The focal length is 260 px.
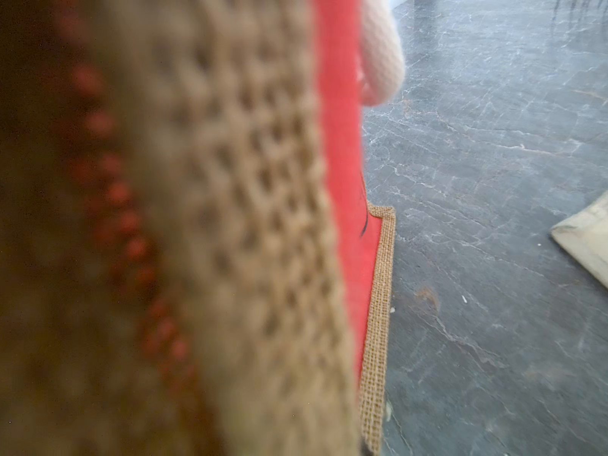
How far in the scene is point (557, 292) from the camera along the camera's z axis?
0.174 m

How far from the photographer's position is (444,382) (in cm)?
16.8

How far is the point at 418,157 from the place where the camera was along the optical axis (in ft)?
0.919

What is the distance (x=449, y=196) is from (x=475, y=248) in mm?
55

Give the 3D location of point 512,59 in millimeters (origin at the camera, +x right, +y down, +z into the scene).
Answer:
(265, -199, 318)

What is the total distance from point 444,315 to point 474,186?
12.4cm

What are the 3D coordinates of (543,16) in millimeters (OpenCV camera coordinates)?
(333, -272, 345)

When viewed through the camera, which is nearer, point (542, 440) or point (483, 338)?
point (542, 440)

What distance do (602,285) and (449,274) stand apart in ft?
0.298

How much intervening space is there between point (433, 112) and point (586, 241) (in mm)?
200

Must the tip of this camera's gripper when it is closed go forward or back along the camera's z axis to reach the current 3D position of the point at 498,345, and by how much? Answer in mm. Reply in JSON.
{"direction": "forward", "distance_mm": 74}

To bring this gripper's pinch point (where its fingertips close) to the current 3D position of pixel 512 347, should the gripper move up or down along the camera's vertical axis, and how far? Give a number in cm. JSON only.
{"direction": "down", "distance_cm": 2.3}

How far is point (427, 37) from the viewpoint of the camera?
0.415 metres

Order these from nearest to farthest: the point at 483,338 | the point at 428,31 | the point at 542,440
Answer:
the point at 542,440 → the point at 483,338 → the point at 428,31

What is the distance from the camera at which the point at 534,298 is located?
0.176 metres

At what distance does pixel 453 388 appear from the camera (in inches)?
6.46

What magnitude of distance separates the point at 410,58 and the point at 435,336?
15.36 inches

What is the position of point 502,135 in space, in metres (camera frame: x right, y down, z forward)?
(0.207, -0.090, 0.260)

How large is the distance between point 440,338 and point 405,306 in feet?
0.100

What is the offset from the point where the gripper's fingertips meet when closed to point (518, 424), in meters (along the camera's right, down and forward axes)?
(0.122, 0.056, 0.051)

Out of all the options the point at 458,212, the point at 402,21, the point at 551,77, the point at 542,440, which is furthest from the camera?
the point at 402,21

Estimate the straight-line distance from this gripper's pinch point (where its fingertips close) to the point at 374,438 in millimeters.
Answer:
92

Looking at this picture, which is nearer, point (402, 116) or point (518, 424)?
point (518, 424)

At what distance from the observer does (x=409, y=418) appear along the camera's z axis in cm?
16.4

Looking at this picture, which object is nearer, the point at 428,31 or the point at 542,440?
the point at 542,440

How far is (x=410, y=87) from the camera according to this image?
0.353m

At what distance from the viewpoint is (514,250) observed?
197 mm
